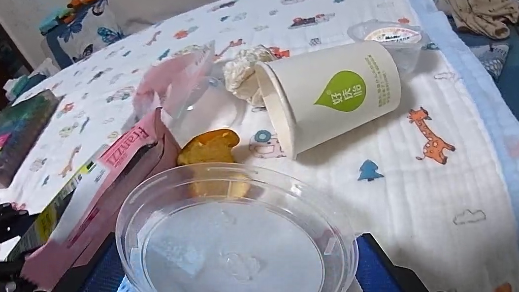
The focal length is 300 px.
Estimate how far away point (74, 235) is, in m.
0.147
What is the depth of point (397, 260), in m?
0.137
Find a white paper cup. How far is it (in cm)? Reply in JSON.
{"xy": [320, 94], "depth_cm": 16.3}
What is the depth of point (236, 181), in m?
0.153
